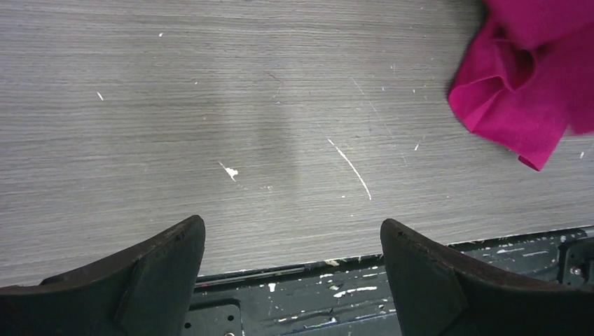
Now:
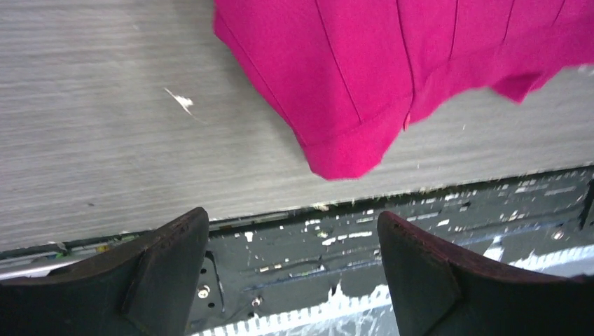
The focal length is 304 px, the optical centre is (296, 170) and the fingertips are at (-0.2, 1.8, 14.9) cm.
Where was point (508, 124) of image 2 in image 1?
[483, 195]
